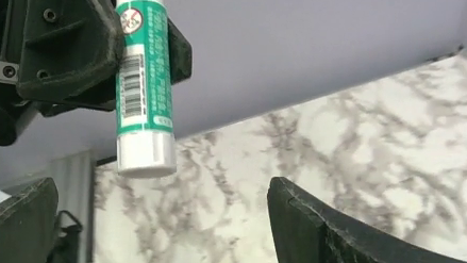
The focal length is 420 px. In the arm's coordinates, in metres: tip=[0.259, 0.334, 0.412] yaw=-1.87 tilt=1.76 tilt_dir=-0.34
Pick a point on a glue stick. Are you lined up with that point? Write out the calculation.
Glue stick: at (146, 141)
Spot straight below the gripper: (160, 187)
Error right in the picture ≈ 0.002 m
Error up in the picture ≈ -0.003 m
Picture right, in the arm's axes = (cos(yaw), sin(yaw)) = (cos(-1.87), sin(-1.87)) = (-0.295, -0.956)
Picture up, in the arm's axes = (-sin(yaw), cos(yaw)) = (0.956, -0.295)
Move = error right · picture right + error up · picture up = 0.002 · (-0.295, -0.956) + (-0.003) · (0.956, -0.295) = (-0.003, -0.001) m
Goal = tip + move = (0.259, 0.334) + (-0.003, -0.001) = (0.256, 0.333) m
Length of the move = √((-0.003)² + (-0.001)²) = 0.003 m
Lined up (within 0.02 m)? 0.003 < 0.02, so yes
